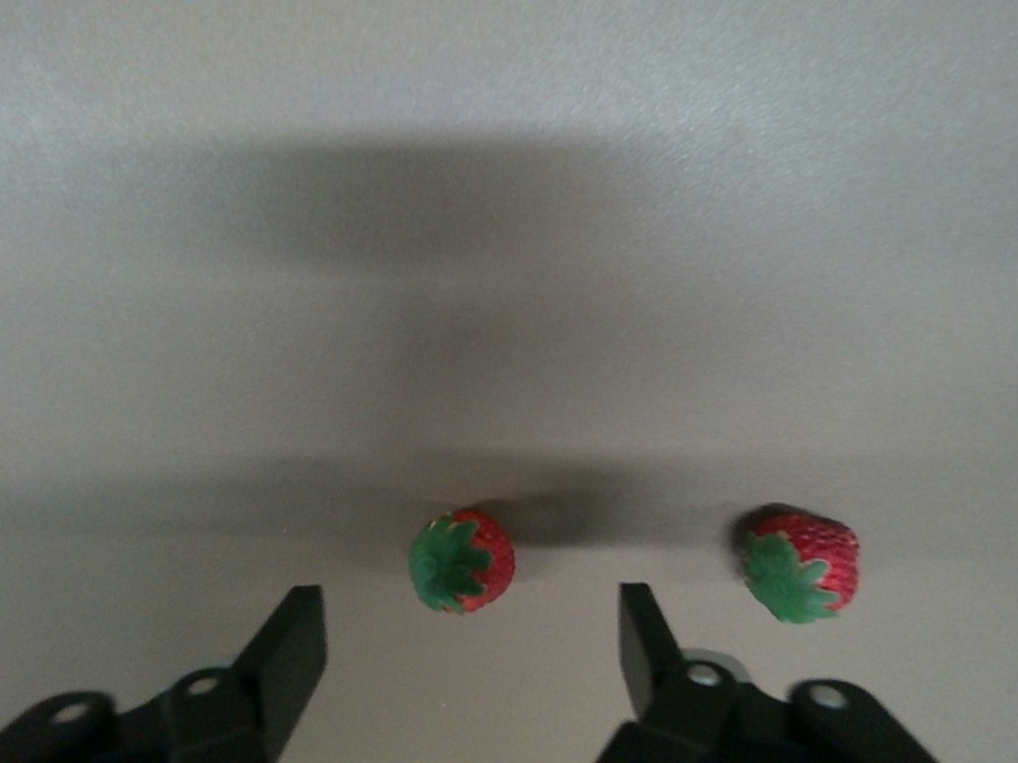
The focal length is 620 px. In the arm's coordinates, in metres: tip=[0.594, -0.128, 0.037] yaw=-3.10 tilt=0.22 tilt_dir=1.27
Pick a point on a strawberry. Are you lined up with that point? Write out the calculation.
Strawberry: at (462, 555)
Going straight down, the gripper lands at: (482, 553)
Error right in the picture ≈ -0.006 m
Error up in the picture ≈ -0.001 m
Picture right, in the arm's axes = (cos(yaw), sin(yaw)) = (cos(-3.10), sin(-3.10)) = (-0.999, -0.042)
Picture up, in the arm's axes = (-sin(yaw), cos(yaw)) = (0.042, -0.999)
Move = error right · picture right + error up · picture up = -0.006 · (-0.999, -0.042) + (-0.001) · (0.042, -0.999) = (0.006, 0.001) m
Goal = tip + move = (0.594, -0.128) + (0.006, 0.001) = (0.600, -0.127) m
Length of the move = √(0.006² + 0.001²) = 0.006 m
Lined up (within 0.02 m)? 0.006 < 0.02, so yes
